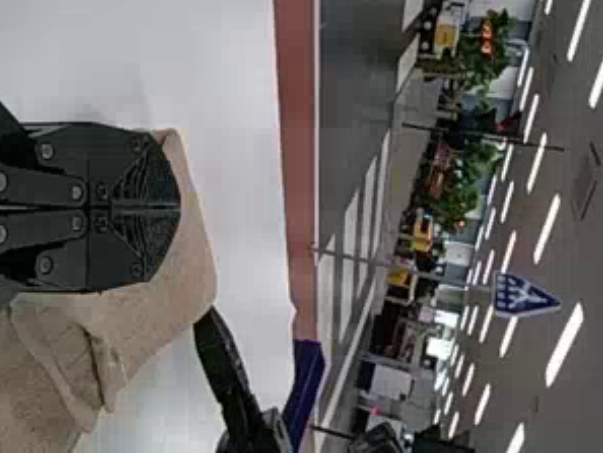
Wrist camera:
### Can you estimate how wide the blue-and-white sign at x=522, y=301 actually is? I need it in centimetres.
44.4 centimetres.

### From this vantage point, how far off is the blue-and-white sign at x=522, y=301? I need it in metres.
3.265 metres.

